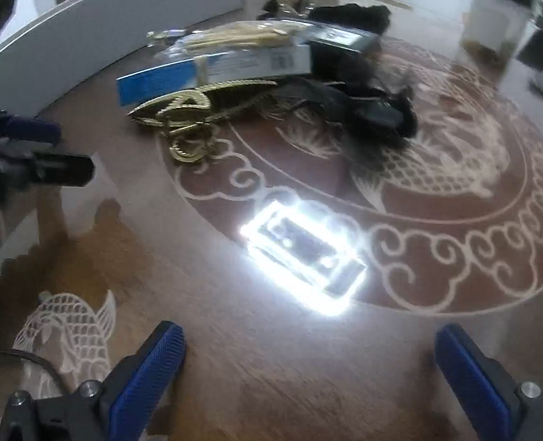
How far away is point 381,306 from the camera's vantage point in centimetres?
12.0

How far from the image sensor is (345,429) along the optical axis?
0.092m

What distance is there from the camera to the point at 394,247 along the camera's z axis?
13.6cm

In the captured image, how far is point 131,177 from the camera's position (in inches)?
6.92

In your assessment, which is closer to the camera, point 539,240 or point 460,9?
point 539,240

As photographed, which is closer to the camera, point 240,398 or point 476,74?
point 240,398

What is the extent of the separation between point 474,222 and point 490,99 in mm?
183

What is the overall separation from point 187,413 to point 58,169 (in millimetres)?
142

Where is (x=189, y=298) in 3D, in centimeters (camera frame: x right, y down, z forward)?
(-3.7, 3.4, 12.8)

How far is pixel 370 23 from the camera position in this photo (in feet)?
0.875

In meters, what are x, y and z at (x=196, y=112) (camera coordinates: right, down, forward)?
(-0.048, -0.068, 0.177)

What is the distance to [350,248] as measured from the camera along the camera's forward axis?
13.8 cm

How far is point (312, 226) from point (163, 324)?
8.3 cm

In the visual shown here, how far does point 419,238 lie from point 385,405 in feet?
0.275

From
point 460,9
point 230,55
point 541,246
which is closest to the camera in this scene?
point 541,246

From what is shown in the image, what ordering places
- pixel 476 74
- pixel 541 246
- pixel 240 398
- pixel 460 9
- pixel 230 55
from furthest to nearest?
pixel 460 9 → pixel 476 74 → pixel 230 55 → pixel 541 246 → pixel 240 398

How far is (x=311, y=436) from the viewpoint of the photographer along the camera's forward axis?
91 mm

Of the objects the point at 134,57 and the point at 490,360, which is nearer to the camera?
the point at 490,360

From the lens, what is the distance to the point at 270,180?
16.5 centimetres

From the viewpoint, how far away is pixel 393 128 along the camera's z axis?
0.157 meters

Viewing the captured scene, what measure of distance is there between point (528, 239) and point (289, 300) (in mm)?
149

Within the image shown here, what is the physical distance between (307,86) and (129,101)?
0.129 meters

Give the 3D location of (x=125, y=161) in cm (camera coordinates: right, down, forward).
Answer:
(-10.1, -4.1, 18.6)
